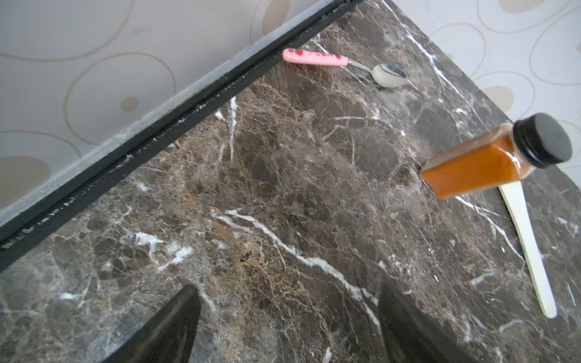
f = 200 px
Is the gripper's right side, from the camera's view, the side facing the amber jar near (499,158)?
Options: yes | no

yes

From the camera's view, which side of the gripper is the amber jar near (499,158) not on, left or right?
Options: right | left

left

